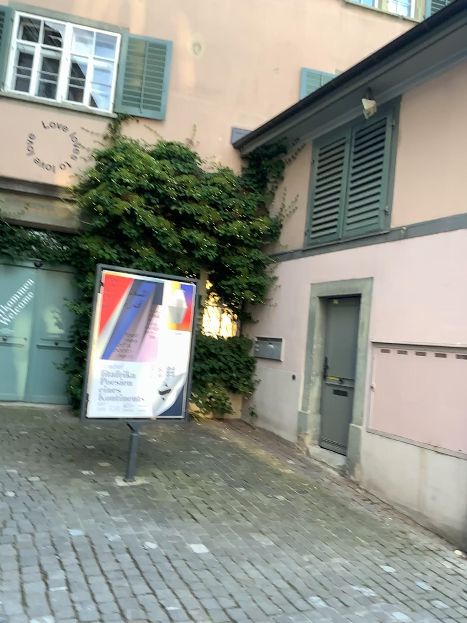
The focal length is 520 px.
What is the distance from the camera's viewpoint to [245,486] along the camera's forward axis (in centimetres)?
491

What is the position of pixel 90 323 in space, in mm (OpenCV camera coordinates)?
(-1274, 169, 4625)

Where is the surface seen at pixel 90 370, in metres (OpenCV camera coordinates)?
(-1.26, 0.58, 4.59)

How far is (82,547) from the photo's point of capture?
10.6ft

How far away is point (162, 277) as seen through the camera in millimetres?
4988

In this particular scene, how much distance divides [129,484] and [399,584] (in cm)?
224

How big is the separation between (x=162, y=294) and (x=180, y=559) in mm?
2435

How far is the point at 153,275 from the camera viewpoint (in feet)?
16.3

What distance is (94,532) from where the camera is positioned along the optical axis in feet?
11.3

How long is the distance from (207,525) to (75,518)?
0.95 meters

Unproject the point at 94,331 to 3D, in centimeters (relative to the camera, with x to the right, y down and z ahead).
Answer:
(-122, 23, 459)

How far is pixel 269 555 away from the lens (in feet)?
11.8

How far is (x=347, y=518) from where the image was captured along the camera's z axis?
4547mm

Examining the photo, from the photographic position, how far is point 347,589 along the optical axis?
3.31m

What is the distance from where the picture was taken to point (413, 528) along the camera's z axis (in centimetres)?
461
